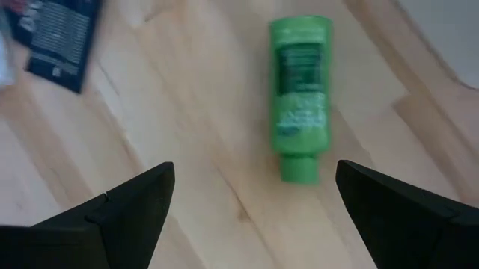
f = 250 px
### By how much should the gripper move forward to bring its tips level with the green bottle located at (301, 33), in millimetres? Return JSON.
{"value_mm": 54}

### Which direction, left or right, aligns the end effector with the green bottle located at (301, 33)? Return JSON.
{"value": "right"}

